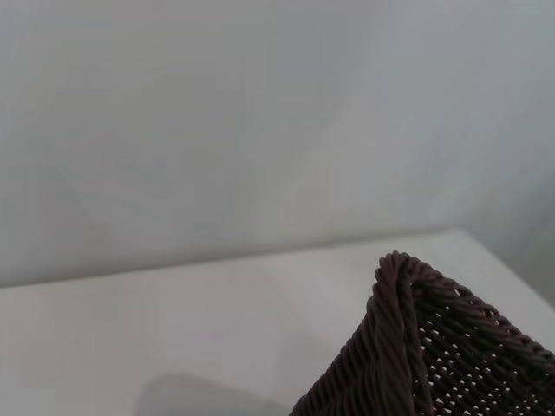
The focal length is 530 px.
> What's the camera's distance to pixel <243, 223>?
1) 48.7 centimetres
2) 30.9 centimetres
1)
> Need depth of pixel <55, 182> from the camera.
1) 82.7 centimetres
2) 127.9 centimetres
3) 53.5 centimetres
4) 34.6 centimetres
4)
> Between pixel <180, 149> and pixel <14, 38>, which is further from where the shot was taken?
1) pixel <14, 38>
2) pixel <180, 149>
2)
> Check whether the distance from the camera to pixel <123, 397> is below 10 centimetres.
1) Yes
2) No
2)
